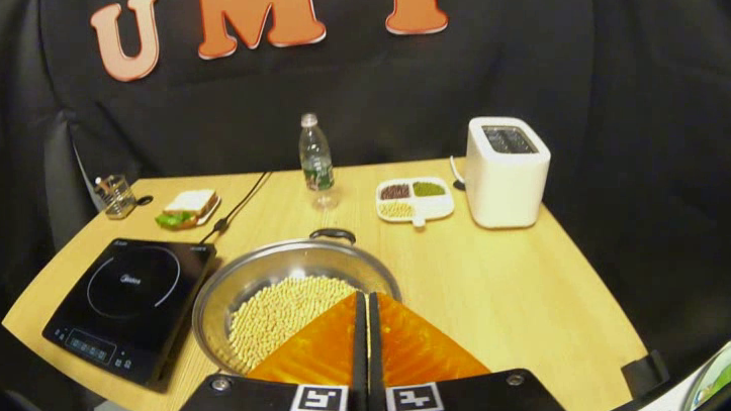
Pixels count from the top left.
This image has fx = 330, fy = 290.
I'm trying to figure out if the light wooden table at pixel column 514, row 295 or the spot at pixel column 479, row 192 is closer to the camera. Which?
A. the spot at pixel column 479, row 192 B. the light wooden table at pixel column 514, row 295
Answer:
B
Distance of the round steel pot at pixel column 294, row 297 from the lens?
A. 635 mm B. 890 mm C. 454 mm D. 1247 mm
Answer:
C
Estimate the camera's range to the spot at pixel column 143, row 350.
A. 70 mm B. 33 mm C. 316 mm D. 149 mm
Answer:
C
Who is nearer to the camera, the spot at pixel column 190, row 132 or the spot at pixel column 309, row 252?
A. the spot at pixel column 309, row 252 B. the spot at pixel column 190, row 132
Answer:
A
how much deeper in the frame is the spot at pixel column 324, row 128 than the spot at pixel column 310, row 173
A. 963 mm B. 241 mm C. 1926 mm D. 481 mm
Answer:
B
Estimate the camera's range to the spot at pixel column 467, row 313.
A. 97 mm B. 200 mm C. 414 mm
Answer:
C
